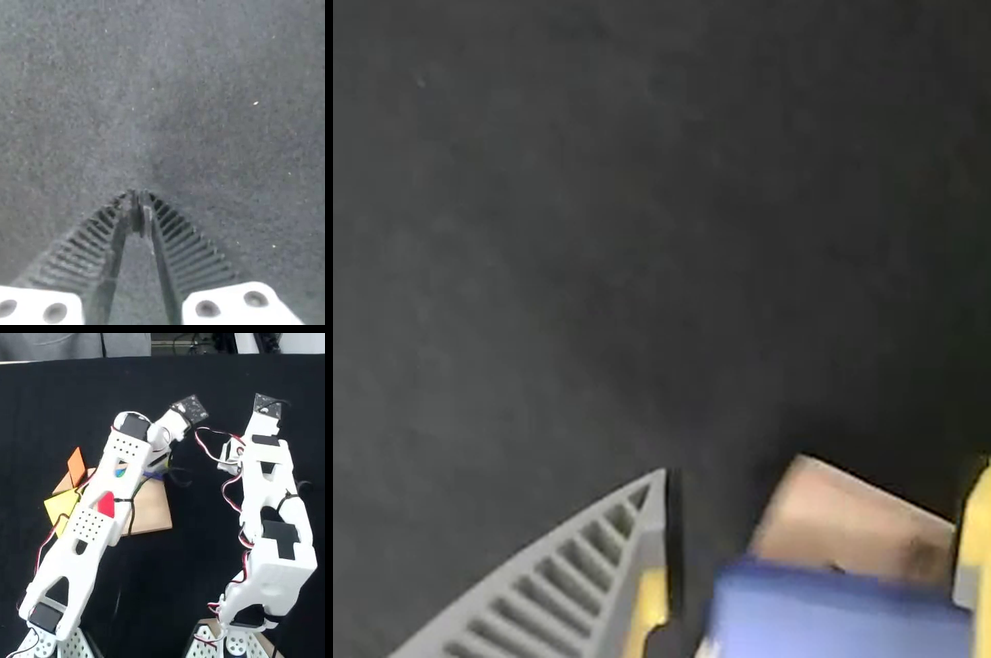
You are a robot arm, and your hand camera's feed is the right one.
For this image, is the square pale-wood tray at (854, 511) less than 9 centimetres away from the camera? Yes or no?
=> No.
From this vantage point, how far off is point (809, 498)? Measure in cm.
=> Approx. 11.5 centimetres.
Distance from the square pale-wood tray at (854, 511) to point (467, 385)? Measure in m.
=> Approx. 0.053 metres.
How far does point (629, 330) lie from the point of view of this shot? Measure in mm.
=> Approx. 119 millimetres.
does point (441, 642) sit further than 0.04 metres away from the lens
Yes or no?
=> Yes.
